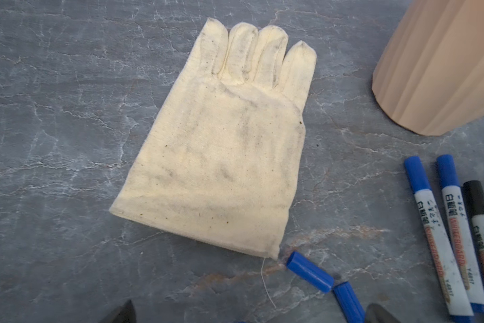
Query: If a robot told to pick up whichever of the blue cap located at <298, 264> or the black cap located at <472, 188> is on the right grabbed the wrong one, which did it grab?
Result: the blue cap
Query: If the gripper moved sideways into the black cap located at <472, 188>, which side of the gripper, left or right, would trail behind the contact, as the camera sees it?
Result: left
